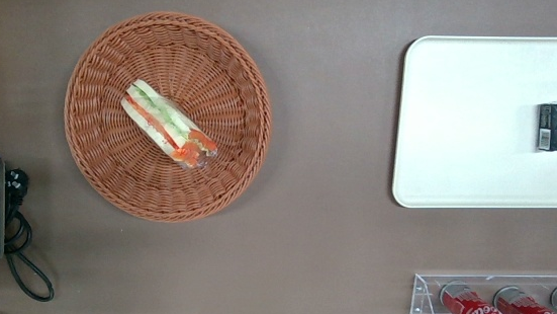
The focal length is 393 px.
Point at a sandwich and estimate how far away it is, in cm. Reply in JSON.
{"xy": [168, 125], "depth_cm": 49.9}
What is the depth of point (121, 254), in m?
0.657
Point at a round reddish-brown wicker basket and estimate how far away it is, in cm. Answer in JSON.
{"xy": [103, 175], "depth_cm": 58.2}
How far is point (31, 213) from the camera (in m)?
0.639
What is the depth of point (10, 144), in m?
0.612
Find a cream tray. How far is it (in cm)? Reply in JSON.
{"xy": [466, 134], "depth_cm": 61.8}
